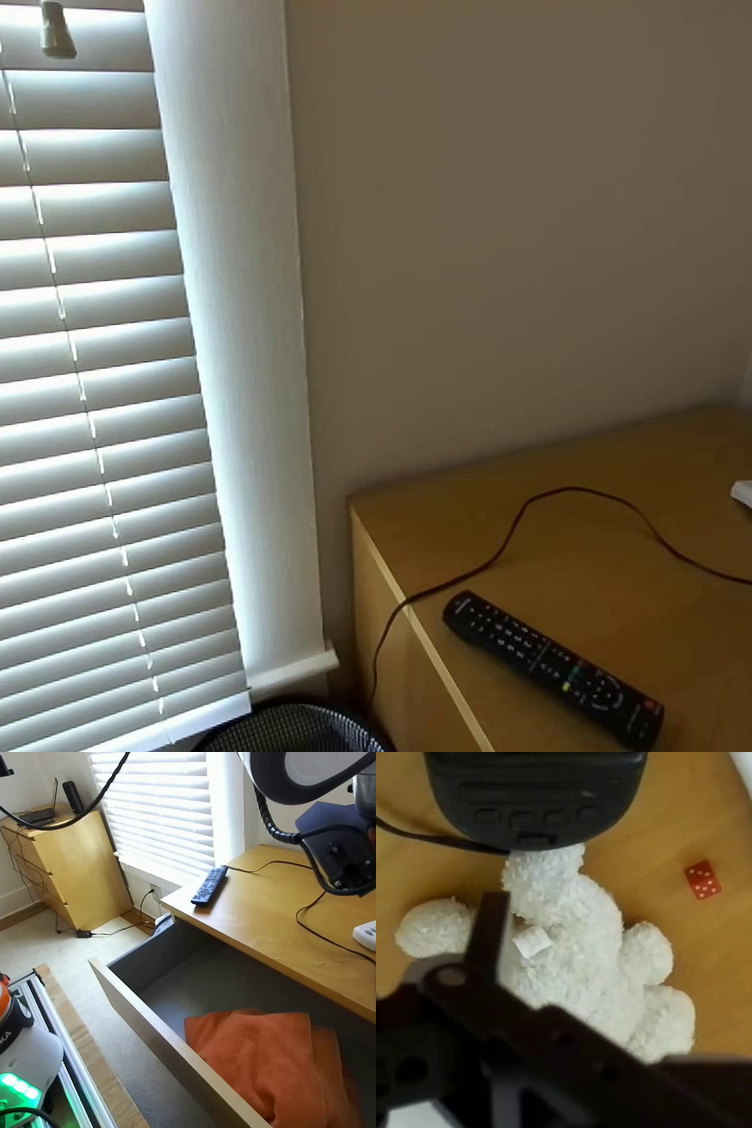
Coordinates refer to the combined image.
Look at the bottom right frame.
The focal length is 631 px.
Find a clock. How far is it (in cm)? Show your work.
Location: (534, 761)
Edge pixels: (428, 779), (641, 779)
Apparent size = 641 - 428 = 213 px
Actual size ~ 9.1 cm
Distance from the camera = focal length * actual size / apparent size = 631 * 9.1 / 213 = 27.0 cm
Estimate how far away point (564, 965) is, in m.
0.326
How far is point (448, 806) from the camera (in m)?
0.275
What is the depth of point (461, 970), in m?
0.117
